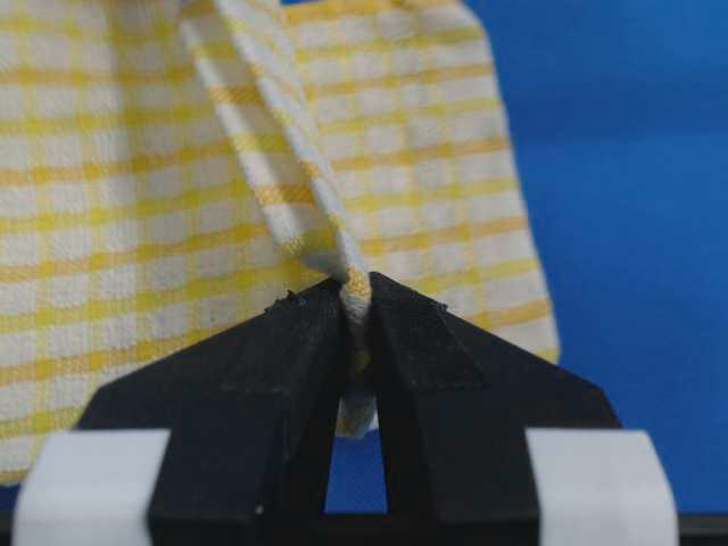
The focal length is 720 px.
Quick one: pixel [678, 167] or pixel [61, 317], which is farther out from the camera? Answer: Pixel [678, 167] is farther.
the depth at pixel [135, 212]? Answer: I'd say 19.7 cm.
Estimate the distance that separates the towel seen at [172, 205] and pixel [314, 61]. Answer: They're about 5.9 cm apart.
Please tell me the depth of the towel seen at [172, 205] as seen from the camera. Answer: Approximately 19.7 cm.
Taking depth into account, what's the distance between pixel [484, 302] and pixel [678, 167]? Answer: Roughly 8.1 cm.
Let me know the depth of pixel [484, 302]. Answer: Estimated at 19.7 cm.
what's the real distance pixel [600, 223] to pixel [61, 317] Answer: Somewhere around 15.5 cm.
Check whether the distance from the camera to pixel [79, 251] is below 10 cm. Answer: no
